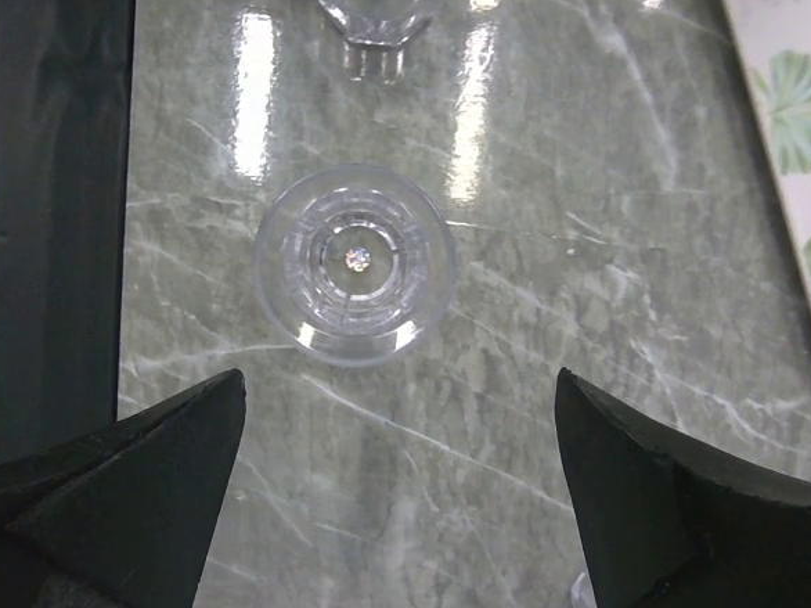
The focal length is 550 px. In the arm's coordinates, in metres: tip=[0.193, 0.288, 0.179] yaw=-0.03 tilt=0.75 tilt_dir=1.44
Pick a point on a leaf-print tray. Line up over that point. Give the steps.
Leaf-print tray: pixel (788, 29)
Going straight down, the gripper lands at: (383, 311)
Error right in the picture ≈ 0.232 m
Error up in the picture ≈ 0.161 m
Picture right, in the arm's axes = (cos(yaw), sin(yaw)) = (cos(-0.03), sin(-0.03)) = (1.000, -0.030)
Picture up, in the arm's axes = (-sin(yaw), cos(yaw)) = (0.030, 1.000)
Move = error right × picture right + error up × picture up = 0.232 × (1.000, -0.030) + 0.161 × (0.030, 1.000) = (0.237, 0.154) m
Target = tip + move = (0.193, 0.288) + (0.237, 0.154) = (0.430, 0.442) m
Distance to move = √(0.237² + 0.154²) = 0.283 m
Lined up before moving (within 0.02 m)? 0.283 ≥ 0.02, so no
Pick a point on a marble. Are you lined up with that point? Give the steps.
Marble: pixel (573, 122)
Going straight down, the gripper lands at: (383, 311)
Error right in the picture ≈ 0.110 m
Error up in the picture ≈ 0.109 m
Picture right, in the arm's axes = (cos(yaw), sin(yaw)) = (cos(-0.03), sin(-0.03)) = (1.000, -0.030)
Picture up, in the arm's axes = (-sin(yaw), cos(yaw)) = (0.030, 1.000)
Move = error right × picture right + error up × picture up = 0.110 × (1.000, -0.030) + 0.109 × (0.030, 1.000) = (0.113, 0.106) m
Target = tip + move = (0.193, 0.288) + (0.113, 0.106) = (0.306, 0.394) m
Distance to move = √(0.113² + 0.106²) = 0.155 m
Lined up (within 0.02 m)? 0.155 ≥ 0.02, so no
